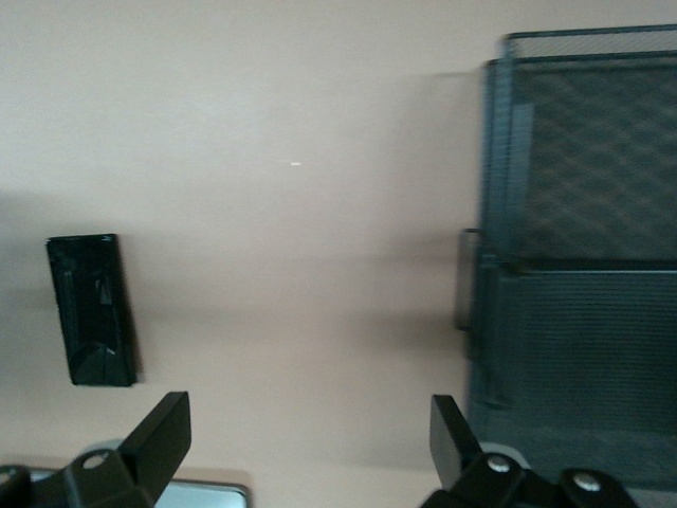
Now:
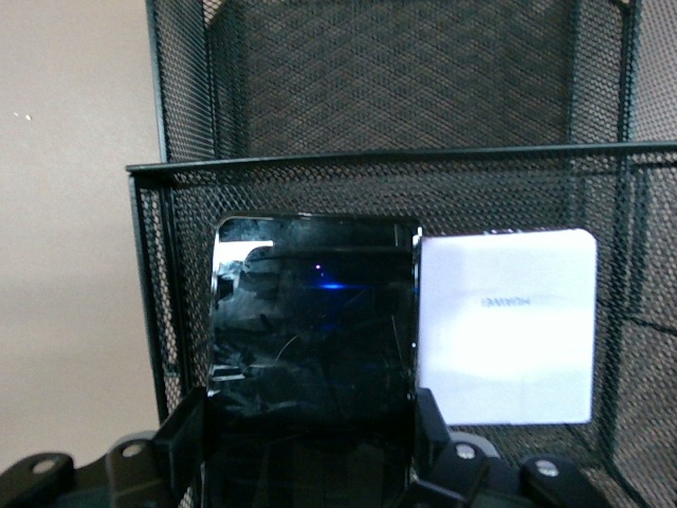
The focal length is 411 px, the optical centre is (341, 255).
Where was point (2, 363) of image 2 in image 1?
[256, 362]
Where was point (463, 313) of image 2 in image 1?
out of view
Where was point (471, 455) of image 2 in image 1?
on the gripper
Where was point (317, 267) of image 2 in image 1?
out of view
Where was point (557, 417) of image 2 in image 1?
out of view
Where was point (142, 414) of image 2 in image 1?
[367, 412]
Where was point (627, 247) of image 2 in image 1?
out of view
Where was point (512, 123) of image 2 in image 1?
out of view
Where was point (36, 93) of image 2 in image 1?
[304, 144]
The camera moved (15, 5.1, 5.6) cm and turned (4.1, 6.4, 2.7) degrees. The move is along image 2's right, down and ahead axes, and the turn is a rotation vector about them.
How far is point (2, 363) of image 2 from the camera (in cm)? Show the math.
Match in image 1: (256, 362)
Lens distortion: small
With the camera's turn undone = (256, 362) rotated by (-4.1, -6.4, -2.7) degrees = (210, 403)
Shift in x = 210 - 2 = 208 px
Pixels from centre = 210 - 341 = -131 px
Depth = (focal length × move right - pixels from centre × move ahead) / shift = (411 × 15 - (-131) × 5.6) / 208 = (6165 - (-733.6)) / 208 = 6898.6 / 208 = 33.2 cm
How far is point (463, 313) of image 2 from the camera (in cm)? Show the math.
Match in image 1: out of view, so can't triangulate
Depth ≈ 17.2 cm
